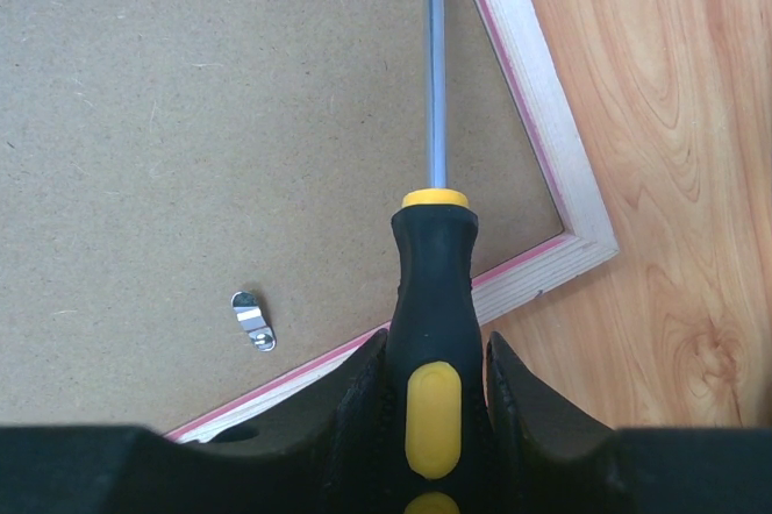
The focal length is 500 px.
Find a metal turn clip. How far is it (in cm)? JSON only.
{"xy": [256, 328], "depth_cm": 16.8}
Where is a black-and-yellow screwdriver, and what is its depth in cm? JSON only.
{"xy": [437, 452], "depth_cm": 10.1}
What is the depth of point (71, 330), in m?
0.157
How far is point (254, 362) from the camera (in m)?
0.173
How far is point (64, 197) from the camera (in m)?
0.149
